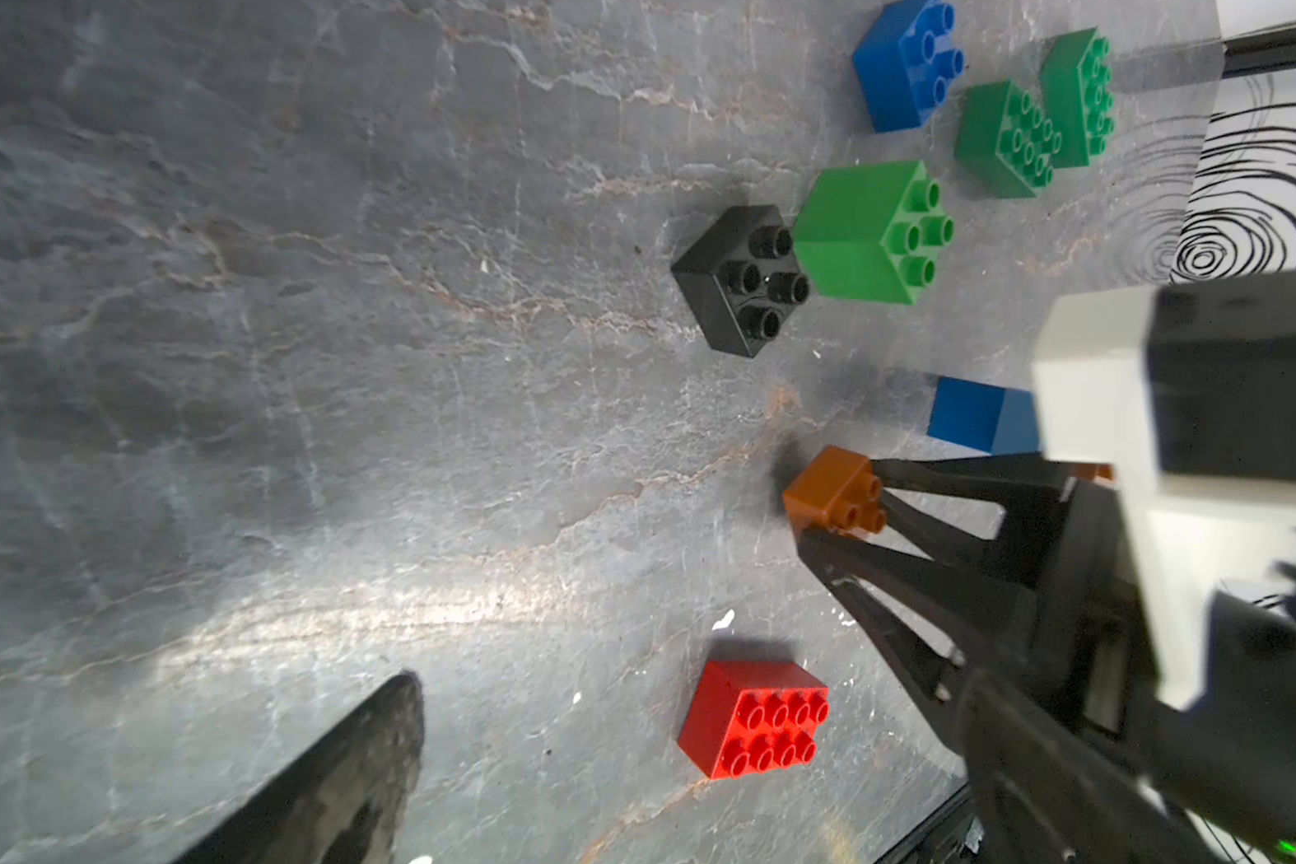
Can I get the width of the blue brick? Around 3.8 centimetres, I'd say.
